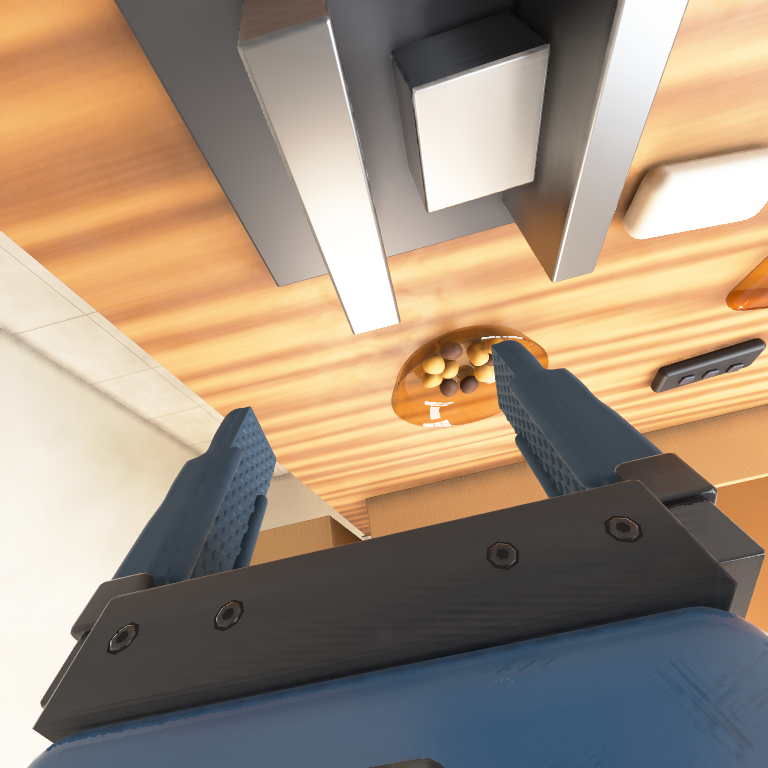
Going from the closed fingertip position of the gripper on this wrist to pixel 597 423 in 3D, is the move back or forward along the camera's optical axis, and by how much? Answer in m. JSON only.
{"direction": "back", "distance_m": 0.063}

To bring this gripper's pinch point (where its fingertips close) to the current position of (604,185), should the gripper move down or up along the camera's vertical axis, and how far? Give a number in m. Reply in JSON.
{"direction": "up", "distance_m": 0.099}

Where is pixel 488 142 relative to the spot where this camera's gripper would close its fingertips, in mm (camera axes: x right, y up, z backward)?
(53, 125, -31)

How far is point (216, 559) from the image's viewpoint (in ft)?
0.335

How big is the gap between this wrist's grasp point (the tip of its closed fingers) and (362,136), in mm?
164

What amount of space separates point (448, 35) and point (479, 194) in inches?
2.81

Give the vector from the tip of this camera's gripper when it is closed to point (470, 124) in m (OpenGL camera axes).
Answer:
(0.043, 0.128, -0.023)

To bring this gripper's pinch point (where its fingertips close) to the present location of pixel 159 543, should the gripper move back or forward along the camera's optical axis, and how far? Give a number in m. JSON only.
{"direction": "back", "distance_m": 0.062}

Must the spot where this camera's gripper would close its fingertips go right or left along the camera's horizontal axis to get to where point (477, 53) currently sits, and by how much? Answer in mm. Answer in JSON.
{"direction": "right", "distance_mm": 43}

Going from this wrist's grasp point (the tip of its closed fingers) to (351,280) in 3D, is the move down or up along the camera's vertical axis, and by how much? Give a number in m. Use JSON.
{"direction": "up", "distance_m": 0.061}

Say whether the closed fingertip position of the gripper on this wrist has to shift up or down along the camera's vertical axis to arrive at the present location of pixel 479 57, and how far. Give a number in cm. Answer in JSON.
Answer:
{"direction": "up", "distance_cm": 14.8}

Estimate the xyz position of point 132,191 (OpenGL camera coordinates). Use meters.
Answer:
(-0.161, 0.123, -0.245)

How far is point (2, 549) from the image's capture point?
102.8 centimetres

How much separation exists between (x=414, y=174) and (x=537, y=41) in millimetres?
78

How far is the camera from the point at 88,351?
1310 millimetres

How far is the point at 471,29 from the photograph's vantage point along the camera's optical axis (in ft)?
0.592

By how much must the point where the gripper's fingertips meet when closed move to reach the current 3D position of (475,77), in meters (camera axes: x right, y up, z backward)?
(0.041, 0.138, -0.008)

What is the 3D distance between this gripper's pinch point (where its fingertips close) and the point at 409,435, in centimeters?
47.1

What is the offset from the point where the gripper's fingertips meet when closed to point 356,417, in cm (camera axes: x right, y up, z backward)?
(-3.6, -3.8, -38.4)

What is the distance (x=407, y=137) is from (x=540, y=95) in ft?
0.221
